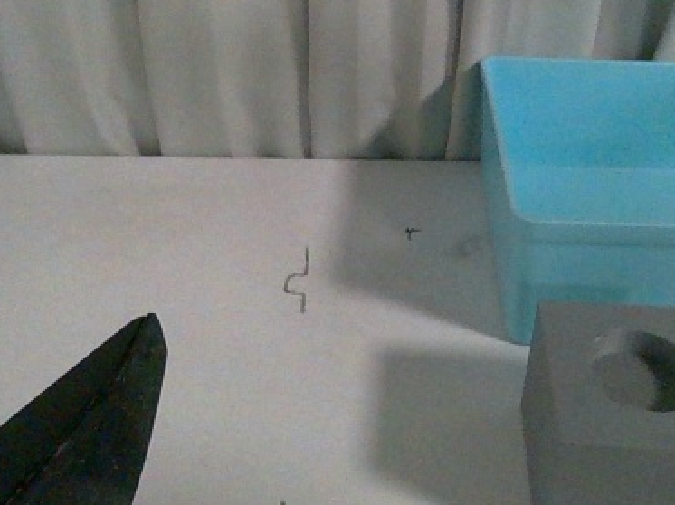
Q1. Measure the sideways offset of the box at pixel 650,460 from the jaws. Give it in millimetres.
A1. Right: 105 millimetres

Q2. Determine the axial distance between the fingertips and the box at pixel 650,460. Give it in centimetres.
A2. 12 centimetres

